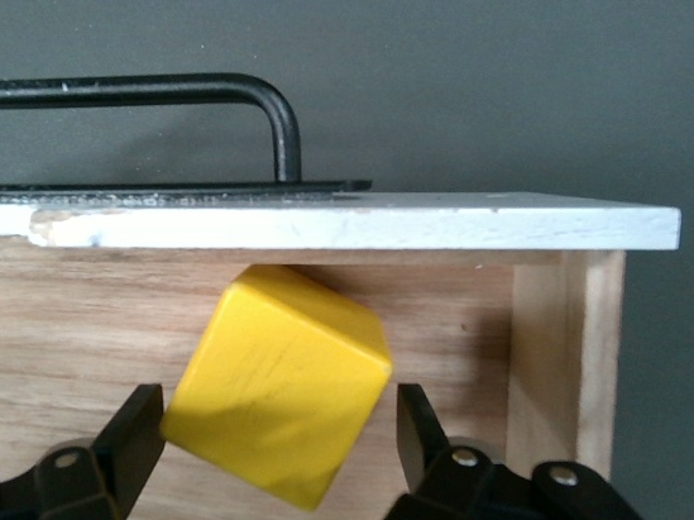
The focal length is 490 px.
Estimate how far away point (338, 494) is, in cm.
18.6
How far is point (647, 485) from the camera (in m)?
0.305
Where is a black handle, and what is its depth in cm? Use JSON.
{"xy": [170, 89], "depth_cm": 13.7}
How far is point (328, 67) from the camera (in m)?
0.269
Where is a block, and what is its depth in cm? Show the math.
Location: (286, 378)
Edge pixels: (199, 340), (364, 423)
Size in pixels = sqrt((364 - 199)^2 + (423 - 340)^2) = 185 px
Real size: about 4.9 cm
Distance = focal length * real size / size in pixels = 490 * 4.9 / 185 = 13.0 cm
